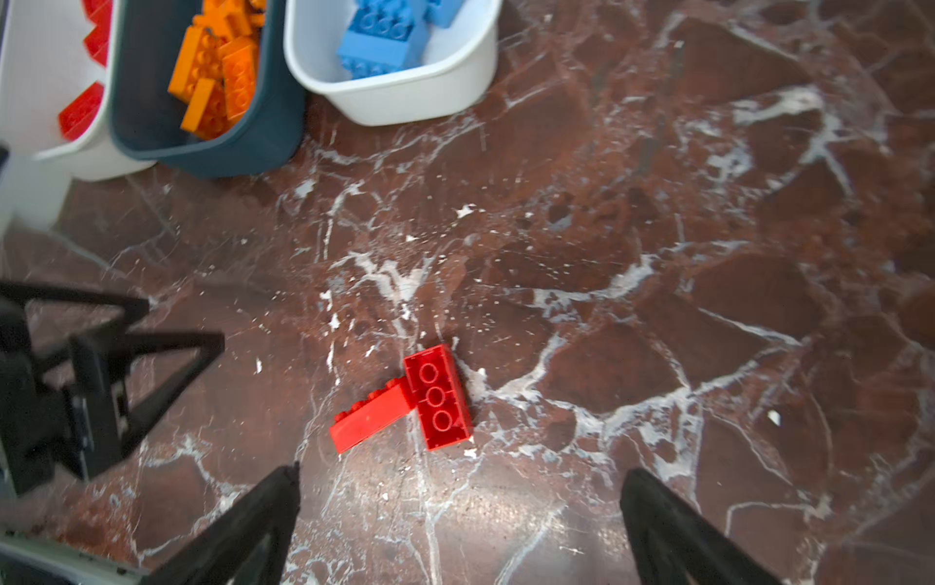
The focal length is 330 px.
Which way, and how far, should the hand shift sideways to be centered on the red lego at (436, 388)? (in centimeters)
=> Close to 1.1 centimeters to the left.
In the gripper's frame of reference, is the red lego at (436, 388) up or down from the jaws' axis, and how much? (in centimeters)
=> The up/down offset of the red lego at (436, 388) from the tool axis, in the gripper's own frame, is 7.7 centimeters down.
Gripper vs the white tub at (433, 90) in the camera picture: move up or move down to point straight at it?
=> It has to go up to point at the white tub at (433, 90).
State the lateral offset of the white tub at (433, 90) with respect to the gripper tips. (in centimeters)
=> Close to 1.2 centimeters to the left.
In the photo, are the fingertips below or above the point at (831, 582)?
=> In the photo, the fingertips are above the point at (831, 582).
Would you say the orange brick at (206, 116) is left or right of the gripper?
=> Left, as far as I can tell.
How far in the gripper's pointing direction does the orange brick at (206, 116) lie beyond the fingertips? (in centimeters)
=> 29.3 centimeters along the approach axis.
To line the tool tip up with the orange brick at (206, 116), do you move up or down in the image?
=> Looks like up.
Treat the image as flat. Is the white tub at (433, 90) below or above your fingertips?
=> In the image, the white tub at (433, 90) is above the fingertips.
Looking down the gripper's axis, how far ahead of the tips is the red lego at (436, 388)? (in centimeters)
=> That'd be 12.3 centimeters.
